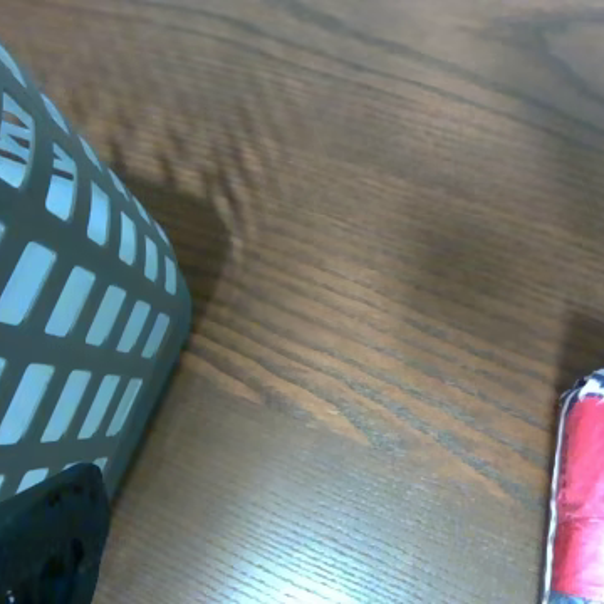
Pointing the fingers straight at the large grey plastic basket at [10, 294] calls for a shift of 99 mm left and 9 mm up.
To be level with the large grey plastic basket at [10, 294], the gripper must still advance 65 mm.
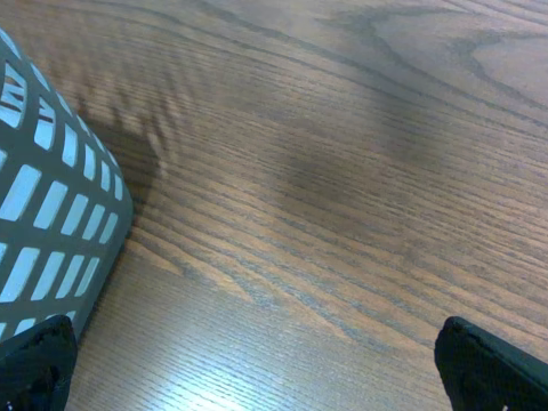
Pointing the fingers straight at the large grey plastic basket at [9, 204] calls for a shift of 100 mm left and 7 mm up.
To be level with the large grey plastic basket at [9, 204], the gripper must still advance 65 mm.
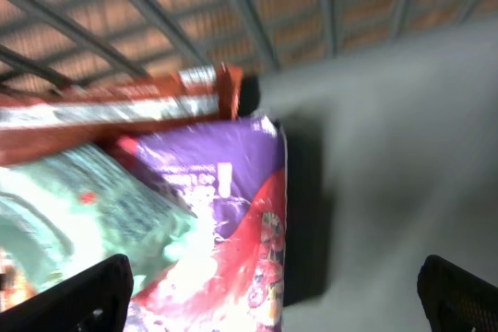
Pointing the fingers straight at the brown foil packet at [33, 125] calls for a shift of 113 mm left and 28 mm up.
To be level with the brown foil packet at [33, 125], the gripper must still advance 63 mm.
